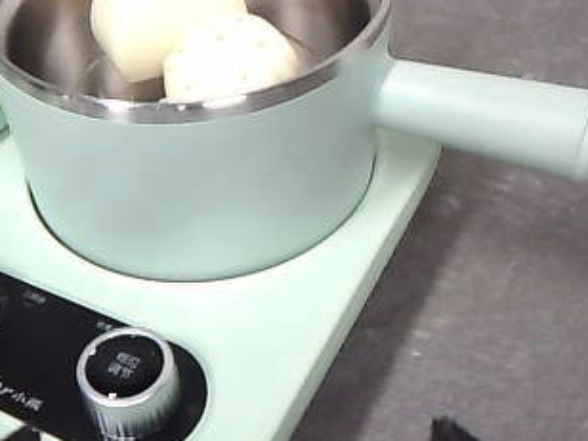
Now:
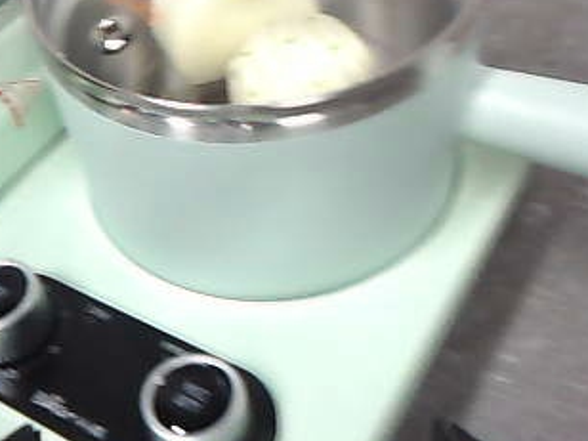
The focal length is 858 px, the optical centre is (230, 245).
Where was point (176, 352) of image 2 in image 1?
[111, 328]
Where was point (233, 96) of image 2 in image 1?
[170, 91]
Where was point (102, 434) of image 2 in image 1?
[39, 406]
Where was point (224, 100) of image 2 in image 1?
[161, 95]
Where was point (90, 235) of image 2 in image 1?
[27, 227]
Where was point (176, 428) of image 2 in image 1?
[110, 394]
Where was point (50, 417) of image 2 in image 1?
out of view
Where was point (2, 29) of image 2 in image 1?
out of view
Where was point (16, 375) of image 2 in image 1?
out of view
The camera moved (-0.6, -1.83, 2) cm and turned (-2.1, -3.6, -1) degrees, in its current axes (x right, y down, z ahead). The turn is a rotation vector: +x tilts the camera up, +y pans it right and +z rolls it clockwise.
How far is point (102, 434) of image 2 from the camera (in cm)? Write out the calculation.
Match in image 1: (39, 406)
Lens distortion: small
Corrected for the turn = (39, 406) rotated by (2.1, 3.6, 1) degrees = (93, 369)
Disparity in y = 369 - 434 = -65 px
Pixels from centre = 369 - 245 = 124 px
Depth = (focal length * move down - pixels from centre * move ahead) / disparity = (858 * (-1.83) - 124 * 2) / (-65) = (-1570.14 - 248) / (-65) = -1818.14 / (-65) = 28.0 cm
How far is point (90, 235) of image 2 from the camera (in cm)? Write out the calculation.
Match in image 1: (27, 227)
Lens distortion: small
Corrected for the turn = (27, 227) rotated by (2.1, 3.6, 1) degrees = (84, 193)
Disparity in y = 193 - 235 = -42 px
Pixels from centre = 193 - 245 = -52 px
Depth = (focal length * move down - pixels from centre * move ahead) / disparity = (858 * (-1.83) - (-52) * 2) / (-42) = (-1570.14 - (-104)) / (-42) = -1466.14 / (-42) = 34.9 cm
